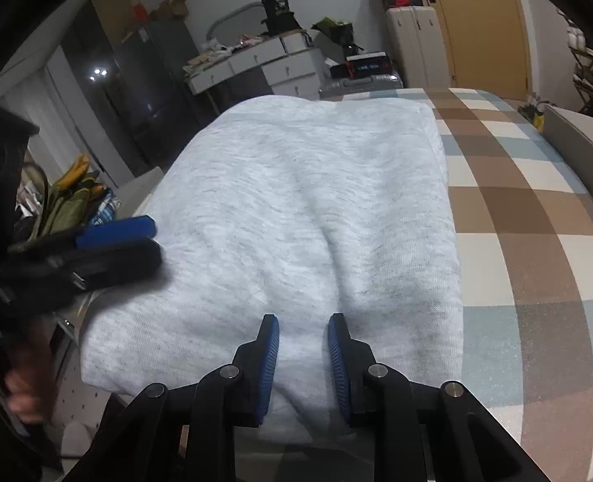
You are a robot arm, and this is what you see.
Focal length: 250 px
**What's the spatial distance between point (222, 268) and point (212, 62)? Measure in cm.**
About 190.3 cm.

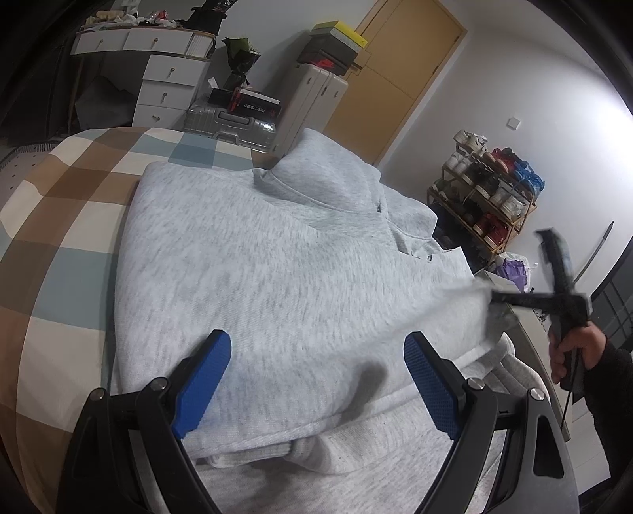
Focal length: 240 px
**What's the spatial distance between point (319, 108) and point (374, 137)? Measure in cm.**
About 91.6 cm.

